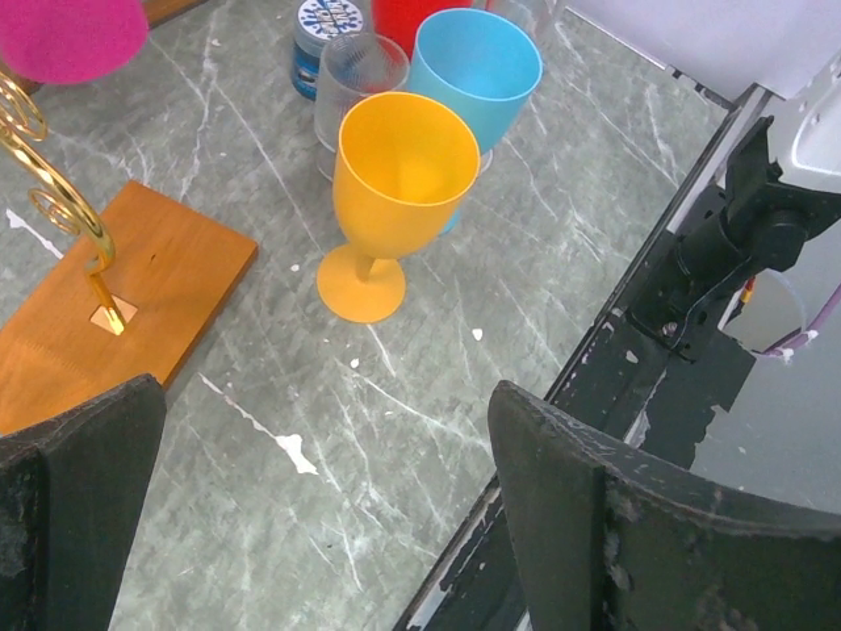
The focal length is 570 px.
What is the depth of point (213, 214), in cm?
47.8
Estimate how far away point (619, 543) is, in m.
0.078
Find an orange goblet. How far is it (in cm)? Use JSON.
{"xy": [409, 157], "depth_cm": 38.2}
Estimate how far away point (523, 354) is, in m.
0.464
